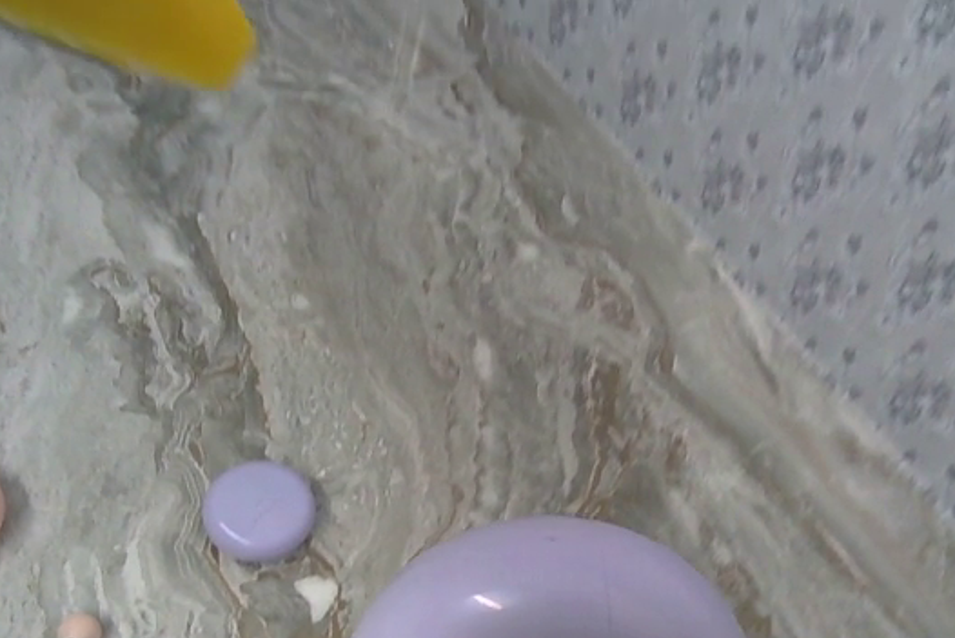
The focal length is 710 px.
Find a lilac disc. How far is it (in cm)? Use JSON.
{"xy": [258, 508], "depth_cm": 32.5}
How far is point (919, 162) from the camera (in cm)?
47.3
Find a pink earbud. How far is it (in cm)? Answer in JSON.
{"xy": [82, 633], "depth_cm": 28.3}
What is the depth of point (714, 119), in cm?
57.7
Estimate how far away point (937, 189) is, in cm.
47.1
